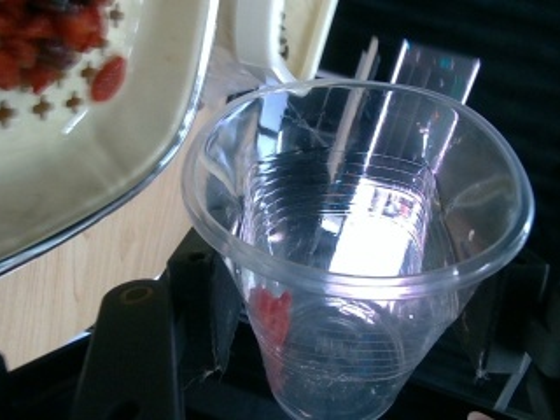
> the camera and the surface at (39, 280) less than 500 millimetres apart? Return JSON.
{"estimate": true}
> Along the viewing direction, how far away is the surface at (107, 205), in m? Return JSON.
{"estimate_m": 0.120}
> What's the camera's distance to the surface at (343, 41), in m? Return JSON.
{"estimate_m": 1.878}
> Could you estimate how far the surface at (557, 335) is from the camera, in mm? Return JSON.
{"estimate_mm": 64}
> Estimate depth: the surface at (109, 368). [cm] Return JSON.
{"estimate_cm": 5.4}
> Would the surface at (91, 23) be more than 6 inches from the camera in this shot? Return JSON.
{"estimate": false}
